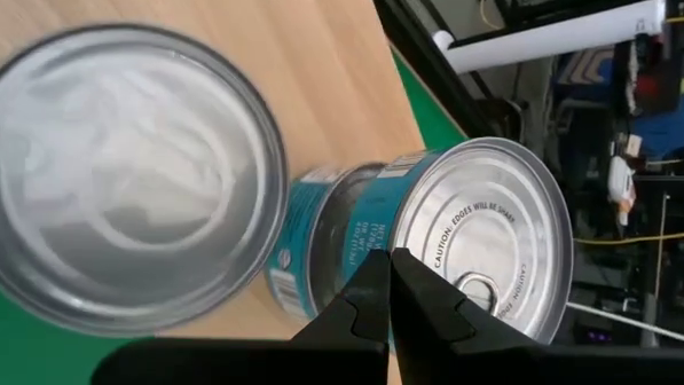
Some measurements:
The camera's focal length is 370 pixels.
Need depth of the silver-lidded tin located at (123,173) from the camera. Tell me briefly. I'd estimate 9.9 centimetres.
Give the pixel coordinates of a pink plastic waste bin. I don't see any pink plastic waste bin in this image.
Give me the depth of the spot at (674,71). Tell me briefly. 189.4 centimetres.
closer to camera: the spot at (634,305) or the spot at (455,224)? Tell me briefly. Looks like the spot at (455,224).
